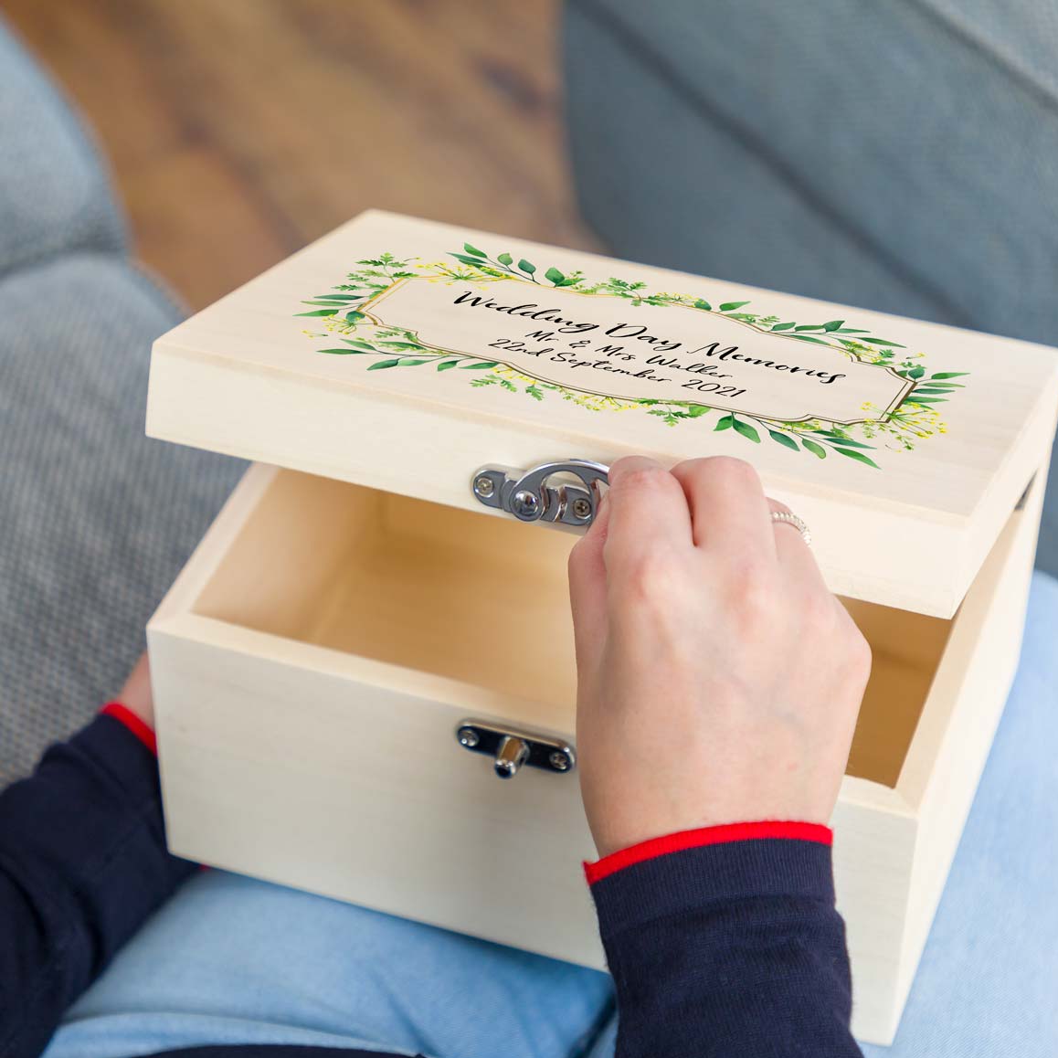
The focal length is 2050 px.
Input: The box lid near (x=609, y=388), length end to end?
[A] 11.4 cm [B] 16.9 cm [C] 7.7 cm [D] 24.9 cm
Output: D
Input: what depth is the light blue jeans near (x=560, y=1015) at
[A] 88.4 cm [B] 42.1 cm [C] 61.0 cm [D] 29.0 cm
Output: C
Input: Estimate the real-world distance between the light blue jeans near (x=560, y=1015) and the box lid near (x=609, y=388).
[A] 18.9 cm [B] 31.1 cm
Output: A
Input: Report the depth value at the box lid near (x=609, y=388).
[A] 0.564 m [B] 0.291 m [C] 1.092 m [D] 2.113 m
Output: A
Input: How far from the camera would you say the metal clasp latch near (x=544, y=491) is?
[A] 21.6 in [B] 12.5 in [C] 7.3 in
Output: A
